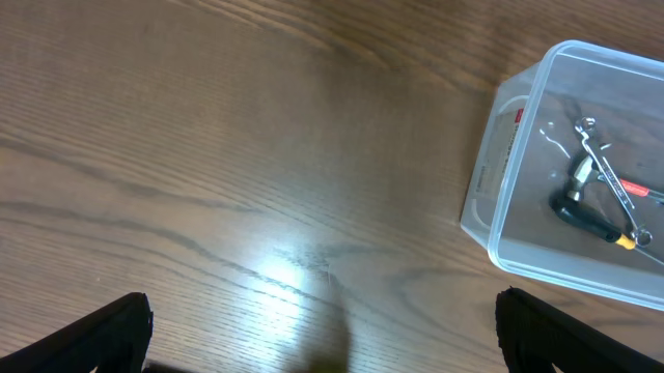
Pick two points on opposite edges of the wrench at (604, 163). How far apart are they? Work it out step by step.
True size ≈ 15.9 cm
Edge pixels: (582, 118), (644, 246)
Apparent size = √((644 - 582)² + (246 - 118)²) = 142 px
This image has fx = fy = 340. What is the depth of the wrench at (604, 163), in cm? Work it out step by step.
Distance from the camera = focal length × true size / apparent size = 340 × 15.9 / 142 = 38.1 cm
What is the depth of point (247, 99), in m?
0.346
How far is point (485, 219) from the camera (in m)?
0.291
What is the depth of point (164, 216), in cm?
35.7
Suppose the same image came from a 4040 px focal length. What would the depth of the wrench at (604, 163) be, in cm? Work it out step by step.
Distance from the camera = focal length × true size / apparent size = 4040 × 15.9 / 142 = 452.4 cm
